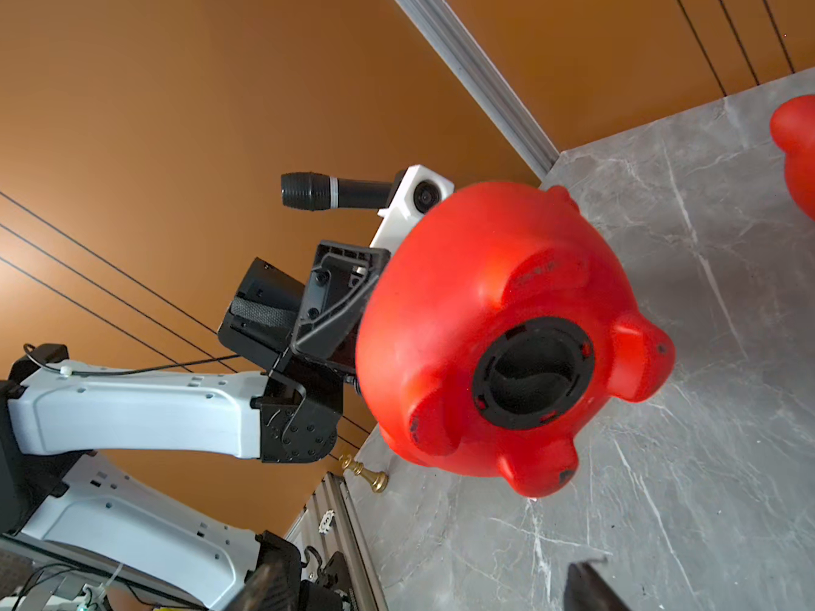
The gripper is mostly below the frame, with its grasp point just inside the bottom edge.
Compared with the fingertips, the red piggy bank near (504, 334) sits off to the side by 2.4cm to the right.
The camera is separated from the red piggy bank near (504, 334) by 12.9cm.
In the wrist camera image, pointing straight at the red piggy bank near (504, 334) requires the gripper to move up.
